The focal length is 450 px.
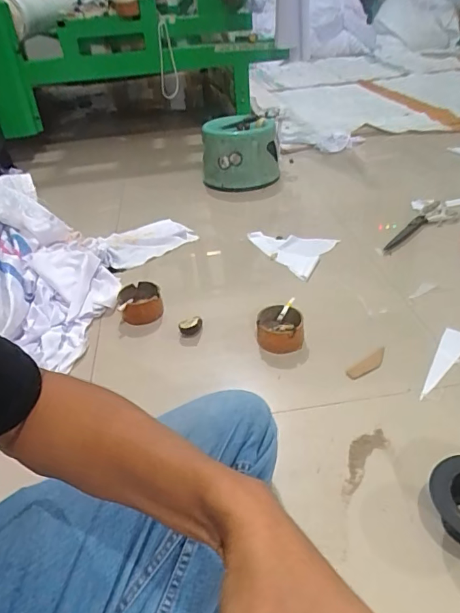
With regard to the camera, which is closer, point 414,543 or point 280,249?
point 414,543

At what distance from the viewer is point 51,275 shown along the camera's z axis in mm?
946

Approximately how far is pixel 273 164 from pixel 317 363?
2.870 ft

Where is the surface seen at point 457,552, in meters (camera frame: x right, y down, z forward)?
(0.253, 0.274, 0.505)

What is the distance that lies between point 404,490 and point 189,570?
29.5 centimetres

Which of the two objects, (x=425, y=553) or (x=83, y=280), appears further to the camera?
(x=83, y=280)

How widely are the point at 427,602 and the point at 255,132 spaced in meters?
1.275

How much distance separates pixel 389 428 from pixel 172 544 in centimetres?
36.2

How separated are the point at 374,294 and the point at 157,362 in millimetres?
439

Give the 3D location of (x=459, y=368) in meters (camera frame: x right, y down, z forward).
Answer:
(0.376, 0.102, 0.743)

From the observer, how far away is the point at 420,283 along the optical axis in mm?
941

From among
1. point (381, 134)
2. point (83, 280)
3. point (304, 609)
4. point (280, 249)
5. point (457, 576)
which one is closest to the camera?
point (304, 609)

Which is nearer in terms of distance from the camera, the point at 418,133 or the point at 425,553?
the point at 425,553

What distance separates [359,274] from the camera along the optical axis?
98.2 cm

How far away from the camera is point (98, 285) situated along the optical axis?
98.8 centimetres

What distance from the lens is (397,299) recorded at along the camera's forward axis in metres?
0.892

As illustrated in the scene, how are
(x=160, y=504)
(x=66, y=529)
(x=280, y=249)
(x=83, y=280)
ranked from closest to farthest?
(x=160, y=504), (x=66, y=529), (x=83, y=280), (x=280, y=249)

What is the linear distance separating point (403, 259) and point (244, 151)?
0.622 m

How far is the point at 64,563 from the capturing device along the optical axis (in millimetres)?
393

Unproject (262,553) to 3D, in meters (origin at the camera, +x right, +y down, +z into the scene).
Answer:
(0.017, 0.126, 0.232)

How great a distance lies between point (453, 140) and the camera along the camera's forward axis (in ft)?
6.881

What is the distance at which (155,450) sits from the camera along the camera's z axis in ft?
0.986

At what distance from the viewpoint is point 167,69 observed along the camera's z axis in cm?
203.5
